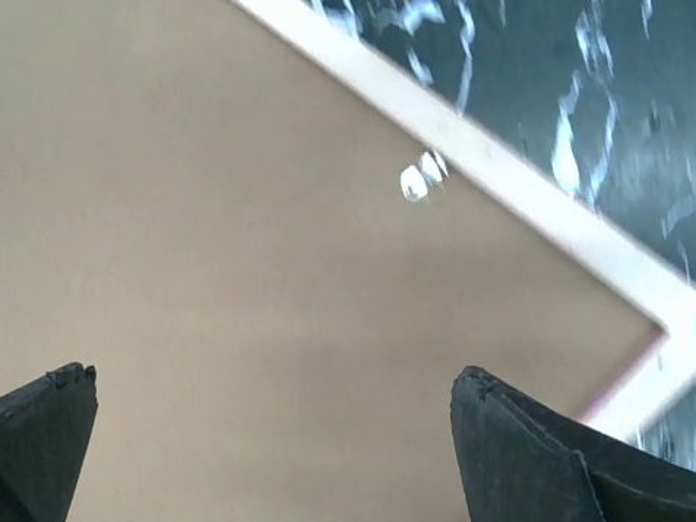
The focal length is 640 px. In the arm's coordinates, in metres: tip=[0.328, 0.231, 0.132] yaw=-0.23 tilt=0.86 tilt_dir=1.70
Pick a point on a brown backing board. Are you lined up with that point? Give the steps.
Brown backing board: pixel (82, 182)
Going straight down, the gripper lands at: (386, 327)
Offset right in the picture ≈ -0.141 m
Offset up in the picture ≈ 0.063 m
Picture right, in the arm's axes = (cos(yaw), sin(yaw)) = (cos(-0.23), sin(-0.23)) = (0.974, -0.228)
Picture up, in the arm's axes = (-sin(yaw), cos(yaw)) = (0.228, 0.974)
Move = offset right × picture right + offset up × picture up = -0.141 × (0.974, -0.228) + 0.063 × (0.228, 0.974) = (-0.123, 0.094) m
Goal = tip + move = (0.328, 0.231) + (-0.123, 0.094) = (0.205, 0.325) m
Distance to move = √((-0.123)² + 0.094²) = 0.155 m
Lined up (within 0.02 m)? 0.155 ≥ 0.02, so no
